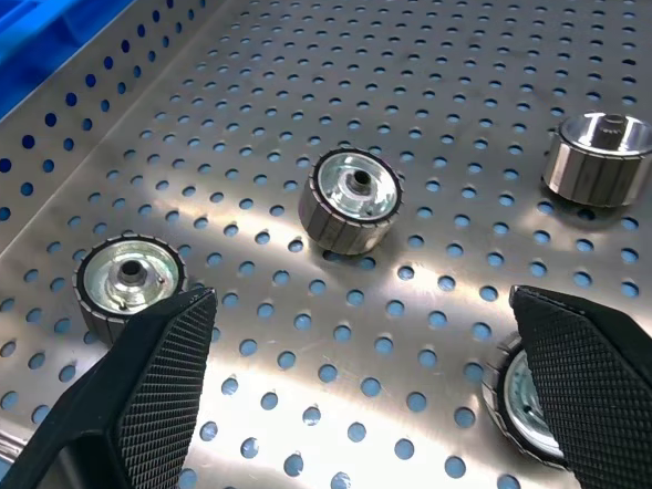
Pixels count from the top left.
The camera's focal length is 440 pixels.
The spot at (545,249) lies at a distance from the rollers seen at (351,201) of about 0.085 meters.
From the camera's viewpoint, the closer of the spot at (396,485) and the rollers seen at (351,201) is the spot at (396,485).
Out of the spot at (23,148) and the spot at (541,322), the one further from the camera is the spot at (23,148).
